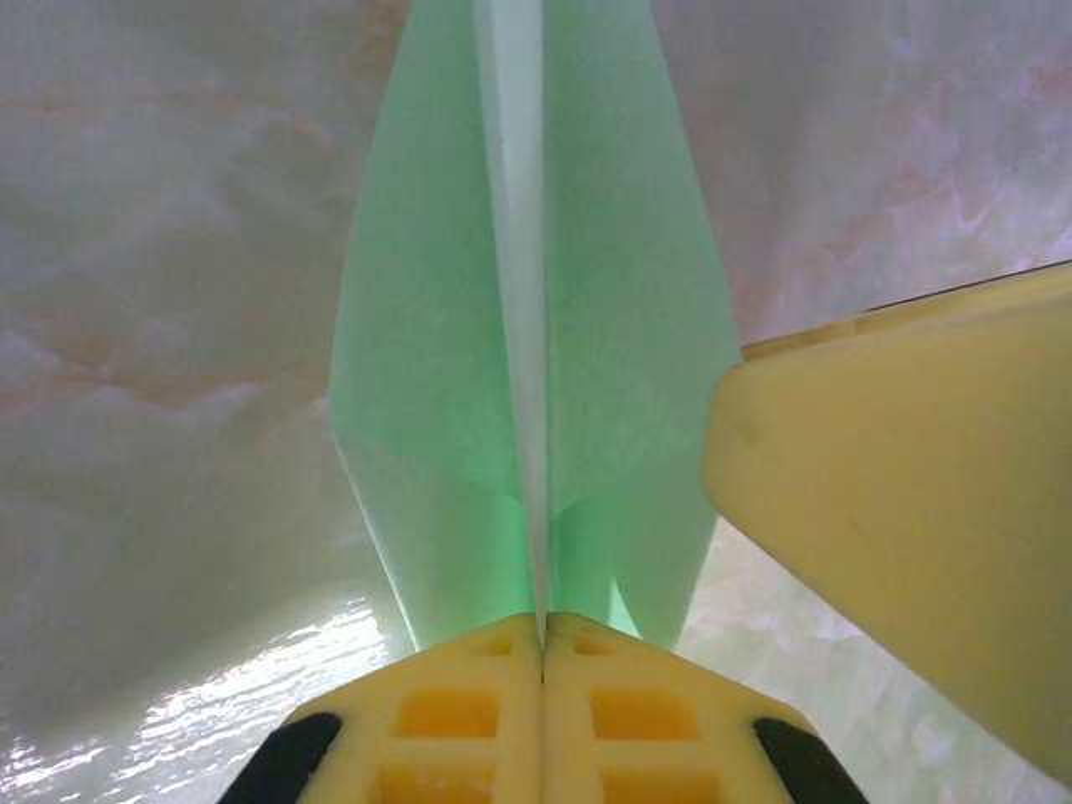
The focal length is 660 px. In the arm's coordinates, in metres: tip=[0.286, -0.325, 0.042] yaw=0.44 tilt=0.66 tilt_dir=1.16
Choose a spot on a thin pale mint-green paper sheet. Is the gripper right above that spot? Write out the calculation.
Thin pale mint-green paper sheet: at (608, 518)
Going straight down, the gripper lands at: (519, 590)
Error right in the picture: about 0.015 m
Error up in the picture: about 0.009 m
Picture right, in the arm's axes = (cos(yaw), sin(yaw)) = (cos(0.44), sin(0.44)) = (0.905, 0.426)
Picture up, in the arm's axes = (-sin(yaw), cos(yaw)) = (-0.426, 0.905)
Move = error right * picture right + error up * picture up = 0.015 * (0.905, 0.426) + 0.009 * (-0.426, 0.905) = (0.010, 0.015) m
Goal = tip + move = (0.286, -0.325) + (0.010, 0.015) = (0.296, -0.310) m
Distance to move = sqrt(0.010^2 + 0.015^2) = 0.018 m
Lined up (within 0.02 m)? 0.018 < 0.02, so yes
